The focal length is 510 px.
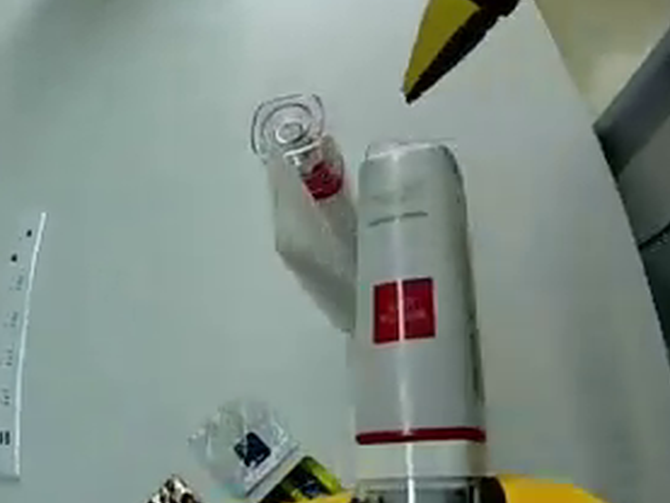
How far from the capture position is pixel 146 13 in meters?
0.643

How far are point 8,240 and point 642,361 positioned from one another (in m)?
0.653

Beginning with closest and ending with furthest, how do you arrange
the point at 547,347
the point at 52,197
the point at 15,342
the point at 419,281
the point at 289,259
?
the point at 419,281 < the point at 289,259 < the point at 547,347 < the point at 15,342 < the point at 52,197

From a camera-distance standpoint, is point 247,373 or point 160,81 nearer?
point 247,373

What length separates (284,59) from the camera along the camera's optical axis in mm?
520

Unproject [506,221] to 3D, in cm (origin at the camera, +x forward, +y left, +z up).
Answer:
(38.2, -13.4, 2.4)

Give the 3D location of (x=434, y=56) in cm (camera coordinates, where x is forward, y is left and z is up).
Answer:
(18.3, -3.7, 7.5)

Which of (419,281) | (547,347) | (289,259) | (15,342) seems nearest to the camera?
(419,281)

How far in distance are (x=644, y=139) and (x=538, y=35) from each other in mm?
174

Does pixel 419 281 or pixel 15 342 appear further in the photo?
pixel 15 342

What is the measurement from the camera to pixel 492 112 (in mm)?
428

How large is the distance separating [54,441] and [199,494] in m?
0.165

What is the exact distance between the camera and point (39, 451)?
398 mm

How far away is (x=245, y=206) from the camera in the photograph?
0.448 metres

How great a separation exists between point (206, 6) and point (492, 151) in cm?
43.5

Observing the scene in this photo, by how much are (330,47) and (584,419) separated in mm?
430

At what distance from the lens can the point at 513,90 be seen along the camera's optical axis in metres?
0.433

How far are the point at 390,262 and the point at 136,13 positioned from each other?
2.307ft

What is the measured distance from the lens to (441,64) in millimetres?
186

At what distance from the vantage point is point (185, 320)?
41.6cm

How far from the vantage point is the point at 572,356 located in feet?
1.074

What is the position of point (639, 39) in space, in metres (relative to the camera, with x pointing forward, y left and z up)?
(1.401, -1.019, 0.730)

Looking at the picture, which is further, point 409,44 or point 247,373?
point 409,44
